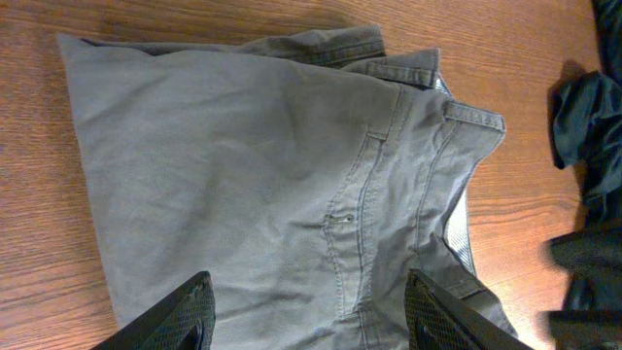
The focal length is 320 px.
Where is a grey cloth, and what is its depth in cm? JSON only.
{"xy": [282, 151], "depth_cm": 20.7}
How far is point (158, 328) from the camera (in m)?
0.063
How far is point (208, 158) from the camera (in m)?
0.189
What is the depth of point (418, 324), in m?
0.084
